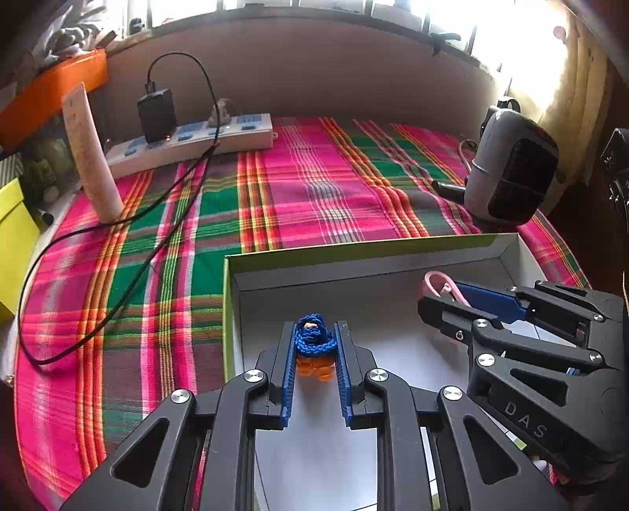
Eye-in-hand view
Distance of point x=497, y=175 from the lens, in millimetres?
172 millimetres.
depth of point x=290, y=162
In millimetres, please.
253 millimetres.
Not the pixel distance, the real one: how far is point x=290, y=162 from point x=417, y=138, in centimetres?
26 centimetres.
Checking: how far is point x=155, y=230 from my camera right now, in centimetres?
18 centimetres.
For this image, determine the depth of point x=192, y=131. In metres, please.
0.25 metres.
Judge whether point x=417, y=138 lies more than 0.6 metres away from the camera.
No.
